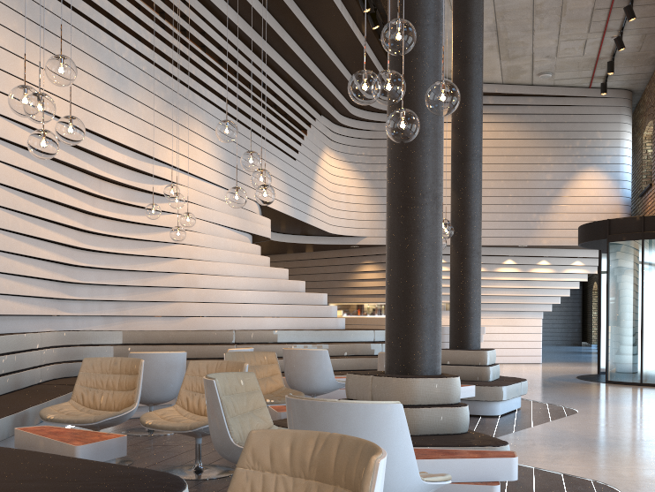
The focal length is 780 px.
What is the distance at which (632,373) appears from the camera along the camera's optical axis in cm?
1272

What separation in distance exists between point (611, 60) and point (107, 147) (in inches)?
439

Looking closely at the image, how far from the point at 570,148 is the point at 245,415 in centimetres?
1459

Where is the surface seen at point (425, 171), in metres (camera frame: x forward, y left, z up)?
(5.11, -0.63, 0.47)

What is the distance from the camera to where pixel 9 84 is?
6511mm

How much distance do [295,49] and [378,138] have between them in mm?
4835

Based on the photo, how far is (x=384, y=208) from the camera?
17451 mm

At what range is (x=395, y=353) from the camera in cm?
505

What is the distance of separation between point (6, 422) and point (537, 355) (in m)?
15.3

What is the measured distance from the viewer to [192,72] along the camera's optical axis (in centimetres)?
1007

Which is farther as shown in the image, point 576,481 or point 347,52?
point 347,52

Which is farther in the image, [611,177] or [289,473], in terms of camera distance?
[611,177]

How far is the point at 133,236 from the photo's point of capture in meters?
9.08

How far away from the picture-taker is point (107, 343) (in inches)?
361

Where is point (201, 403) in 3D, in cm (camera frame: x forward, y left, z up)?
(554, 91, -113)

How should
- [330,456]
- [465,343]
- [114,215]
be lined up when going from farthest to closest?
1. [465,343]
2. [114,215]
3. [330,456]

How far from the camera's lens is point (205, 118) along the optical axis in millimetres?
10404

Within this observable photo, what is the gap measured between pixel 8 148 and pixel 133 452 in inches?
108

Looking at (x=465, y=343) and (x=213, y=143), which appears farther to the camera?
(x=213, y=143)

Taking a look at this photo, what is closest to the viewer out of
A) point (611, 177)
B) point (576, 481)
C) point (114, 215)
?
point (576, 481)

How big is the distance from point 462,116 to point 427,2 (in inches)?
174

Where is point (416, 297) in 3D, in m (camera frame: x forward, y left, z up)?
(5.03, -0.57, -0.33)

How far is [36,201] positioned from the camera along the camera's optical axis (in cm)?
712
